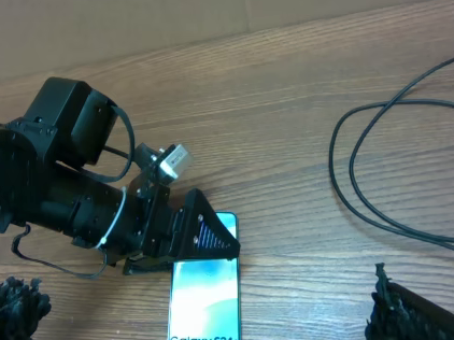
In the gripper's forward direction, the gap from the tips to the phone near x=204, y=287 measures 23.5 centimeters.
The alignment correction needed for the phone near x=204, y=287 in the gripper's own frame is 0.5 centimeters left and 21.4 centimeters down.
